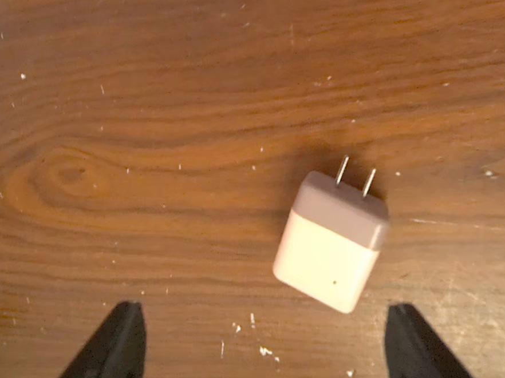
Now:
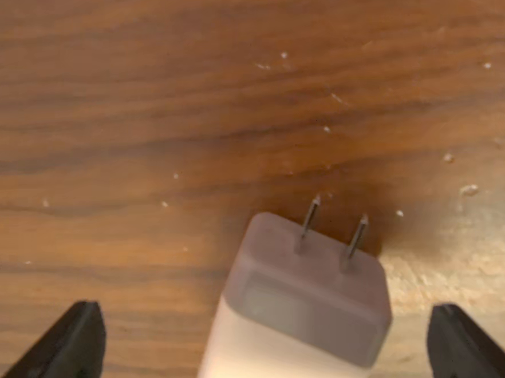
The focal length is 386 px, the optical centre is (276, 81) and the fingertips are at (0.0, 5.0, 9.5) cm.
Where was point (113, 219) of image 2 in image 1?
[221, 177]
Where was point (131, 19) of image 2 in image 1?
[242, 57]
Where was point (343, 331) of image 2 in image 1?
[361, 228]
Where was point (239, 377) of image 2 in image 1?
[300, 256]
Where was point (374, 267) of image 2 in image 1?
[381, 204]
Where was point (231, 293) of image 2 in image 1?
[296, 205]
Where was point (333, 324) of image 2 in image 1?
[355, 224]
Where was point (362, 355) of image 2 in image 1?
[371, 243]
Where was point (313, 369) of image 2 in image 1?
[342, 250]
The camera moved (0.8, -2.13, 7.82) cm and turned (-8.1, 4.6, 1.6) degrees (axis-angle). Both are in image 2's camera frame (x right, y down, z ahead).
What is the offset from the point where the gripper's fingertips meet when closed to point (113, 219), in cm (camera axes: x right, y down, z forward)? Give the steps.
In image 1: (221, 177)
Lens distortion: small
Corrected for the turn = (221, 177) rotated by (8.1, -4.6, -1.6) degrees = (193, 123)
Disparity in y = 123 − 219 = -96 px
Pixels from centre = 123 − 81 = 42 px
Depth = (focal length × move down − pixels from centre × move ahead) ÷ disparity = (386 × (-2.13) − 42 × 7.82) ÷ (-96) = (-822.18 − 328.44) ÷ (-96) = -1150.62 ÷ (-96) = 12.0 cm
Right of the camera ≈ -5.1 cm
Down from the camera ≈ 4.0 cm
Offset = (right, down, depth) − fingertips = (-5.1, 4.0, 12.0) − (0.0, 5.0, 9.5) = (-5.1, -1.0, 2.5) cm
Between the fingers? no
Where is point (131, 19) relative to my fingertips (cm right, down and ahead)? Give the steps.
In image 1: (242, 57)
Lens distortion: small
Corrected for the turn = (242, 57) rotated by (8.1, -4.6, -1.6) degrees = (208, 2)
Disparity in x = 208 − 131 = 77 px
Pixels from centre = 208 − 276 = -68 px
Depth = (focal length × move right − pixels from centre × move ahead) ÷ disparity = (386 × 0.8 − (-68) × 7.82) ÷ 77 = (308.8 − (-531.76)) ÷ 77 = 840.56 ÷ 77 = 10.9 cm
Right of the camera ≈ -4.1 cm
Down from the camera ≈ -1.6 cm
Offset = (right, down, depth) − fingertips = (-4.1, -1.6, 10.9) − (0.0, 5.0, 9.5) = (-4.1, -6.6, 1.4) cm
Between the fingers? no
